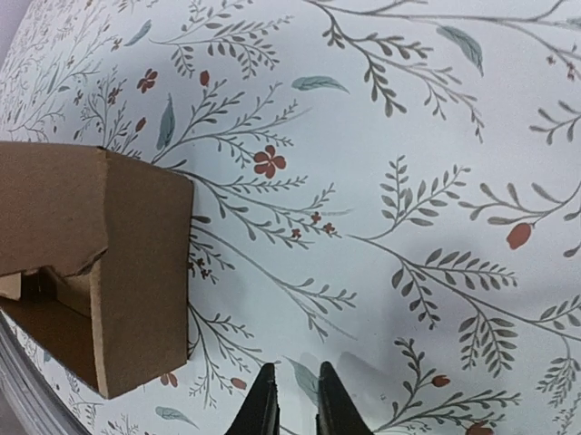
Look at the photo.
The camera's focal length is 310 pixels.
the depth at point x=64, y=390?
roughly 7 in
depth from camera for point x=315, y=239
roughly 5 in
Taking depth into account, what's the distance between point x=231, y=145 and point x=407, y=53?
roughly 3 in
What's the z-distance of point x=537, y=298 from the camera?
roughly 3 in
